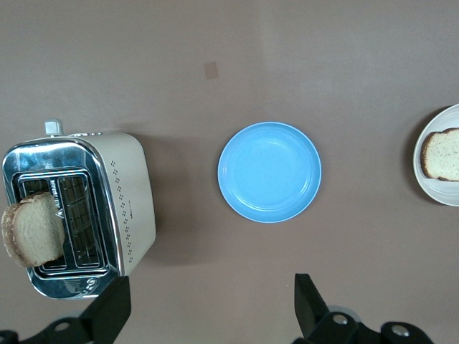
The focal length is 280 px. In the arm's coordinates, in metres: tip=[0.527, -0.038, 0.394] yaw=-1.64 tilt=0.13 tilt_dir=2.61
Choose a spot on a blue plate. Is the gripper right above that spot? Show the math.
Blue plate: at (270, 168)
Spot straight below the gripper: (238, 165)
Error right in the image ≈ 0.062 m
Error up in the image ≈ -0.005 m
Image right, in the arm's axes = (cos(yaw), sin(yaw)) = (cos(-1.64), sin(-1.64)) = (-0.069, -0.998)
Image up, in the arm's axes = (-sin(yaw), cos(yaw)) = (0.998, -0.069)
Move = error right · image right + error up · image up = 0.062 · (-0.069, -0.998) + (-0.005) · (0.998, -0.069) = (-0.009, -0.062) m
Target = tip + move = (0.527, -0.038) + (-0.009, -0.062) = (0.518, -0.100) m
Distance to move = √((-0.009)² + (-0.062)²) = 0.063 m
Lined up (within 0.02 m)? 0.063 ≥ 0.02, so no
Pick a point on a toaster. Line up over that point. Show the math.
Toaster: at (95, 172)
Spot straight below the gripper: (238, 165)
Error right in the image ≈ -0.193 m
Error up in the image ≈ 0.023 m (measured parallel to the ground, though from here the point appears below the landing spot)
Image right, in the arm's axes = (cos(yaw), sin(yaw)) = (cos(-1.64), sin(-1.64)) = (-0.069, -0.998)
Image up, in the arm's axes = (-sin(yaw), cos(yaw)) = (0.998, -0.069)
Move = error right · image right + error up · image up = -0.193 · (-0.069, -0.998) + 0.023 · (0.998, -0.069) = (0.036, 0.191) m
Target = tip + move = (0.527, -0.038) + (0.036, 0.191) = (0.563, 0.153) m
Distance to move = √(0.036² + 0.191²) = 0.194 m
Lined up to begin with (within 0.02 m)? 0.194 ≥ 0.02, so no
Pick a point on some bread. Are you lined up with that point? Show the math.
Bread: at (32, 229)
Spot straight below the gripper: (238, 165)
Error right in the image ≈ -0.279 m
Error up in the image ≈ -0.052 m
Image right, in the arm's axes = (cos(yaw), sin(yaw)) = (cos(-1.64), sin(-1.64)) = (-0.069, -0.998)
Image up, in the arm's axes = (-sin(yaw), cos(yaw)) = (0.998, -0.069)
Move = error right · image right + error up · image up = -0.279 · (-0.069, -0.998) + (-0.052) · (0.998, -0.069) = (-0.033, 0.282) m
Target = tip + move = (0.527, -0.038) + (-0.033, 0.282) = (0.494, 0.244) m
Distance to move = √((-0.033)² + 0.282²) = 0.284 m
Lined up (within 0.02 m)? 0.284 ≥ 0.02, so no
